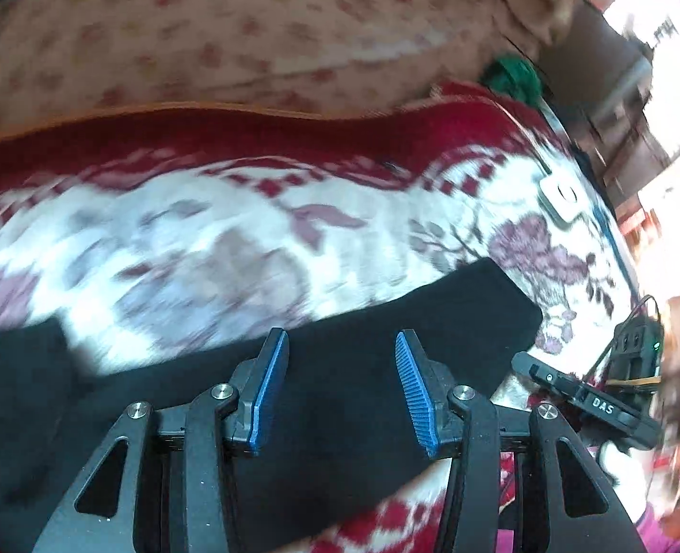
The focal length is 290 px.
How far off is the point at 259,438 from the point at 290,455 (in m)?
0.091

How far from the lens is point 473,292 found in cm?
26.4

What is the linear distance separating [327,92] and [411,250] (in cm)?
23.9

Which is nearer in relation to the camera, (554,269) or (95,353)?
(95,353)

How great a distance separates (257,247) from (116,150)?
0.648 ft

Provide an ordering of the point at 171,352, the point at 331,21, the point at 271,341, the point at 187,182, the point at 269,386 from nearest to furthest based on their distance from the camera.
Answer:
the point at 269,386, the point at 271,341, the point at 171,352, the point at 187,182, the point at 331,21

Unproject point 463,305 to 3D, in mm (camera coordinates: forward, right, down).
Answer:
(249, 112, 27)

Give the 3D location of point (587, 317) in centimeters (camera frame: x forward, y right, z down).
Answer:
(25.6, 29.6, 5.2)

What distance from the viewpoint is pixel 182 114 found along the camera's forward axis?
255 mm

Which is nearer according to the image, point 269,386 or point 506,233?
point 269,386

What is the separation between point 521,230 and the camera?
0.310m

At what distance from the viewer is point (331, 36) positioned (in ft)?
0.934

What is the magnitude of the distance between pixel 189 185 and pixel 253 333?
141mm

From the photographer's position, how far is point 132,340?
0.136 meters

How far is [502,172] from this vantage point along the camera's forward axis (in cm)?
33.1

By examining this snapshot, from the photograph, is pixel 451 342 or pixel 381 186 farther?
pixel 381 186

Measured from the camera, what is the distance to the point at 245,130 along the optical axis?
0.294m

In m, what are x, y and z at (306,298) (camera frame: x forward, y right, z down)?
(0.199, -0.023, 0.015)

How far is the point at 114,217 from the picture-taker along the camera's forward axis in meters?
0.176

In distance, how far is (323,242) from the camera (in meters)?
0.239

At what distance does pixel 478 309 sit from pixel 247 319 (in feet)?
0.668

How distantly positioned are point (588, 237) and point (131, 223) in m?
0.505

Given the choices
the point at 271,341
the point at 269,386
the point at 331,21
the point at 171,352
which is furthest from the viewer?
the point at 331,21
